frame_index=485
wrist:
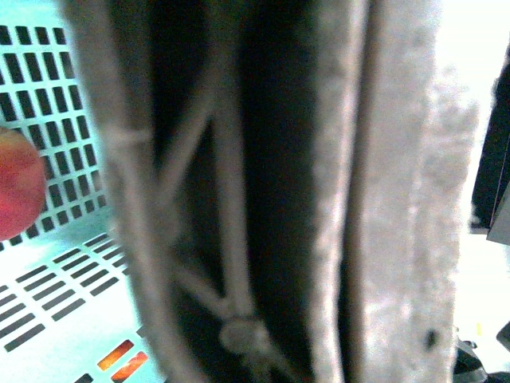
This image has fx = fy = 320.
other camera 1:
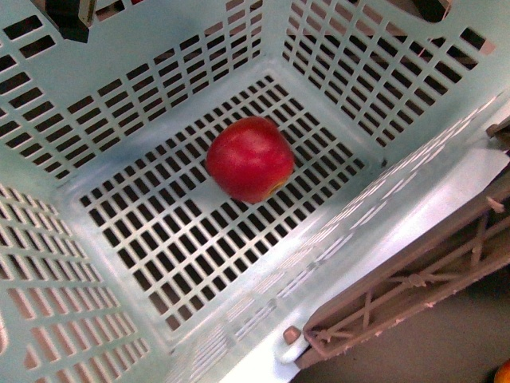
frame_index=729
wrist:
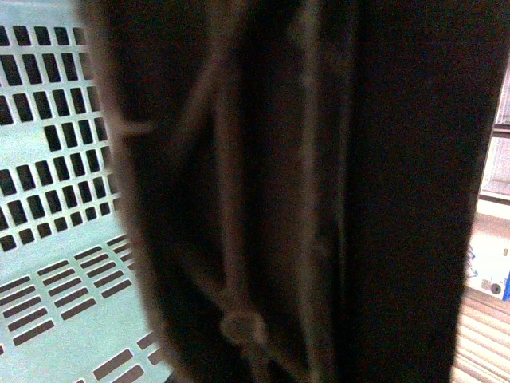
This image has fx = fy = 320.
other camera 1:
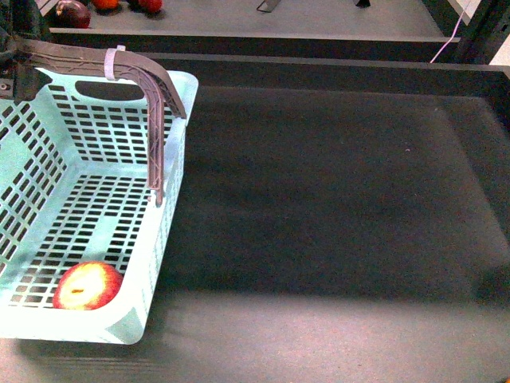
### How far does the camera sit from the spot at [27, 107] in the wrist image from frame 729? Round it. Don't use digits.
Twenty-two centimetres

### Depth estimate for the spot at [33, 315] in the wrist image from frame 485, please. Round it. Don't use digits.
Twenty-two centimetres

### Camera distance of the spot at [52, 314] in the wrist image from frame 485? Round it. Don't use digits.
Twenty-two centimetres

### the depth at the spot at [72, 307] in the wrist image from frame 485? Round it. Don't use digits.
Twenty-two centimetres

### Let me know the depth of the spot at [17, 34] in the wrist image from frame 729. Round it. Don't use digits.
Twenty centimetres

